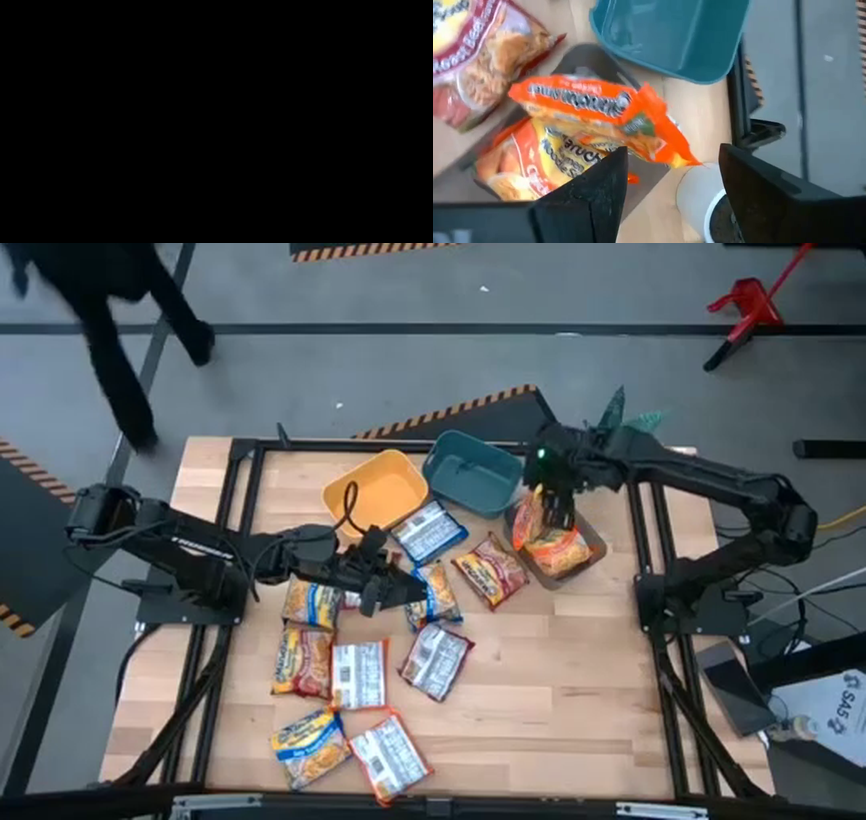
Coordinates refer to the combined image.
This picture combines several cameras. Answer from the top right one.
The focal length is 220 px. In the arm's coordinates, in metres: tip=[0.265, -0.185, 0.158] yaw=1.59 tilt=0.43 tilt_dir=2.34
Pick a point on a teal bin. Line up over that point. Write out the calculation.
Teal bin: at (669, 33)
Going straight down, the gripper lands at: (614, 127)
Offset right in the picture ~ 0.070 m
Offset up in the picture ~ 0.118 m
Picture right, in the arm's axes = (cos(yaw), sin(yaw)) = (cos(1.59), sin(1.59)) = (-0.019, 1.000)
Picture up, in the arm's axes = (-sin(yaw), cos(yaw)) = (-1.000, -0.019)
Move = offset right * picture right + offset up * picture up = 0.070 * (-0.019, 1.000) + 0.118 * (-1.000, -0.019) = (-0.119, 0.068) m
New position = tip + move = (0.265, -0.185) + (-0.119, 0.068) = (0.146, -0.117) m
Distance to move = sqrt((-0.119)**2 + 0.068**2) = 0.137 m
Lined up before the move (within 0.02 m)? 0.137 >= 0.02, so no
